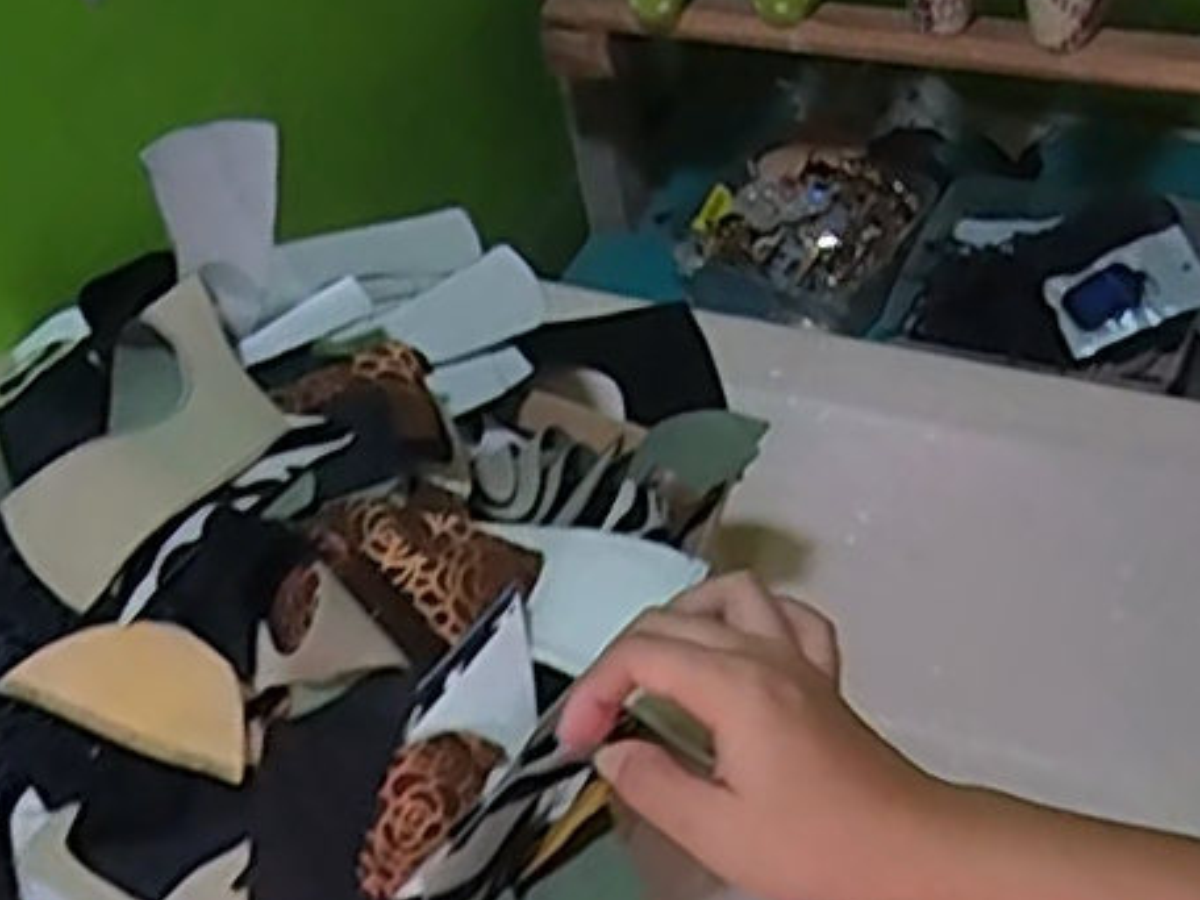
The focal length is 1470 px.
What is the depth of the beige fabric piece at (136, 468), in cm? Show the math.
Edges: (17, 551), (236, 355)
Real span ~ 11.9 cm
Span in the image = sqrt((236 - 17)**2 + (551 - 355)**2) = 294 px
Distance from the camera = focal length * real span / span in the image = 1470 * 11.9 / 294 = 59.5 cm
